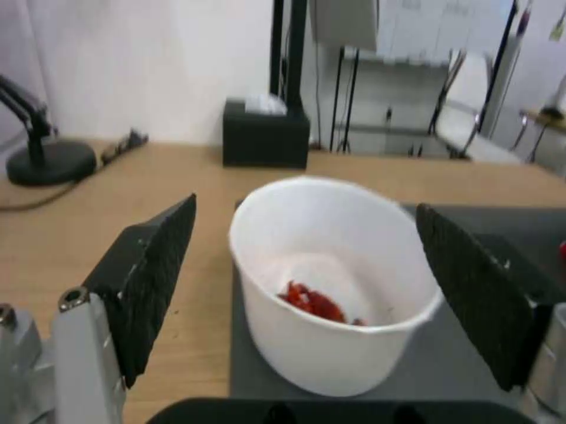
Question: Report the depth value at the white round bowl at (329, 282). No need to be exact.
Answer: Looks like 40 centimeters.

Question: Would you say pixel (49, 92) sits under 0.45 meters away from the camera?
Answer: nope

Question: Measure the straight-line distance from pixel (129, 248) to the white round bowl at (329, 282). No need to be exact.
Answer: About 34 centimeters.

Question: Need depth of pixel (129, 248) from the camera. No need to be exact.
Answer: I'd estimate 9 centimeters.

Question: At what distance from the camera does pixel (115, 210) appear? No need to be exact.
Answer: Pixel (115, 210) sits about 49 centimeters away.

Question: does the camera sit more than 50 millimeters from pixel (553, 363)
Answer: yep

